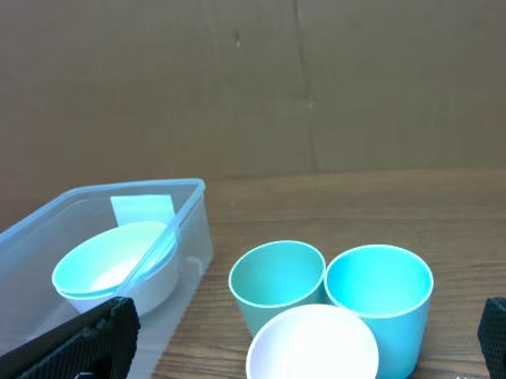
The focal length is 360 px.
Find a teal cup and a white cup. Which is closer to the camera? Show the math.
Teal cup: pixel (379, 276), depth ≈ 29.5 cm
White cup: pixel (313, 349), depth ≈ 22.3 cm
Compare the depths: 22.3 < 29.5
Answer: white cup
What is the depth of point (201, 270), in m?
0.415
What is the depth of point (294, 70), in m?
0.564
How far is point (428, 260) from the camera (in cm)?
39.6
